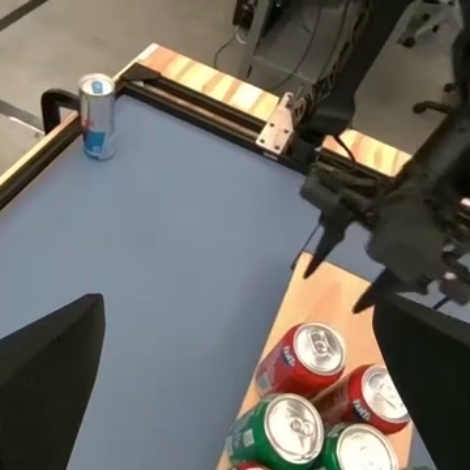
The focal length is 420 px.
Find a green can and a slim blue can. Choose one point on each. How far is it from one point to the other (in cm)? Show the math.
Green can: pixel (358, 449), depth ≈ 35.8 cm
Slim blue can: pixel (97, 86), depth ≈ 63.9 cm
Offset in the image plane ≈ 50.4 cm
Depth offset = 63.9 − 35.8 = 28.1 cm
Total distance = √(offset in the image plane² + depth offset²) = √(50.4² + 28.1²) = 57.7 cm
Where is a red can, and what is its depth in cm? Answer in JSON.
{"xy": [299, 370], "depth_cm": 39.4}
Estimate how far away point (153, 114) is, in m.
0.820
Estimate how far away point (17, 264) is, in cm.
58.6
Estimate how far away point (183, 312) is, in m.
0.588
